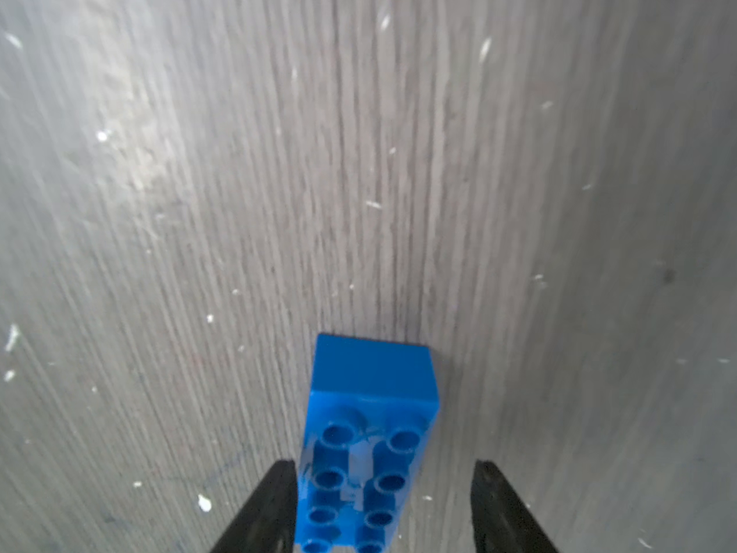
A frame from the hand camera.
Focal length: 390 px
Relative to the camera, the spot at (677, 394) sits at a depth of 12.0 centimetres.
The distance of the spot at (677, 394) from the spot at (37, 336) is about 18.5 centimetres.
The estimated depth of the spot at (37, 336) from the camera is 10.6 centimetres.
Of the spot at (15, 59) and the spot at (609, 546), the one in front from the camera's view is the spot at (15, 59).
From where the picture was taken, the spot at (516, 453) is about 13.3 centimetres away.
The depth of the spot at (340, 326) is 10.5 centimetres.
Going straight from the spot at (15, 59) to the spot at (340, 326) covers 8.1 centimetres.
